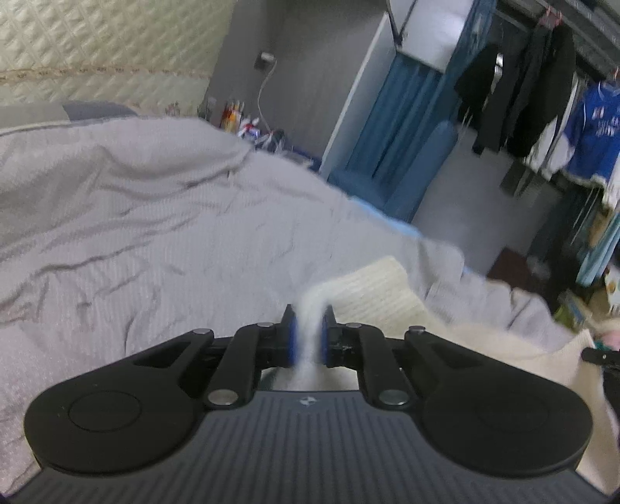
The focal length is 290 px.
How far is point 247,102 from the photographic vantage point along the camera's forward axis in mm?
1270

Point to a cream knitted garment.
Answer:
[372, 295]

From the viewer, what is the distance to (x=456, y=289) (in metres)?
0.448

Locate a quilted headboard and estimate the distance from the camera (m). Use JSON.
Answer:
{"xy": [97, 50], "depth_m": 0.436}

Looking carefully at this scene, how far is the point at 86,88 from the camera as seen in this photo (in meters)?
0.475

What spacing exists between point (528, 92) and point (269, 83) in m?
1.245

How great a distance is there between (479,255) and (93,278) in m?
2.575

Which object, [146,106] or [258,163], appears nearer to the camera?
[258,163]

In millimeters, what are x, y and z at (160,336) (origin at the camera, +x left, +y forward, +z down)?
(137, 231, 86)

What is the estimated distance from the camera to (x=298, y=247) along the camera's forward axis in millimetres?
463

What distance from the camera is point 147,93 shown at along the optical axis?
0.679m

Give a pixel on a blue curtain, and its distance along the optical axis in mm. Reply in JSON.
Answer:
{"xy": [399, 116], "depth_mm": 1901}

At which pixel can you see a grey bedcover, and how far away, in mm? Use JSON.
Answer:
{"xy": [155, 217], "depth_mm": 384}

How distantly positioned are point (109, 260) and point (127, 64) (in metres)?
0.622

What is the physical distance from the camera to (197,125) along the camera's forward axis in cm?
53.2

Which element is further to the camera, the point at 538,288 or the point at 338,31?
the point at 538,288

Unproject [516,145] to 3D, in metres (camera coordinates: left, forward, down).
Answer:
(-0.999, 1.082, -0.472)

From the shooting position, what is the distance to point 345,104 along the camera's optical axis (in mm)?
1227

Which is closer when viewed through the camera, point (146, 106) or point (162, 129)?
point (162, 129)

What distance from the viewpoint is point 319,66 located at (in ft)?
3.886

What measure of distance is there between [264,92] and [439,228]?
170.6 centimetres
